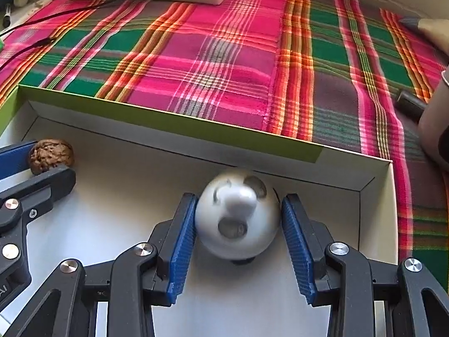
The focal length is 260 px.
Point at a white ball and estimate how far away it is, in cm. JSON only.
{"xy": [238, 219], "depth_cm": 10.4}
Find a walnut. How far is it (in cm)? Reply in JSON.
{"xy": [51, 156], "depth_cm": 11.6}
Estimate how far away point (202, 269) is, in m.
0.11
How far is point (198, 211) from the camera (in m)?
0.11
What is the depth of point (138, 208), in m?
0.12
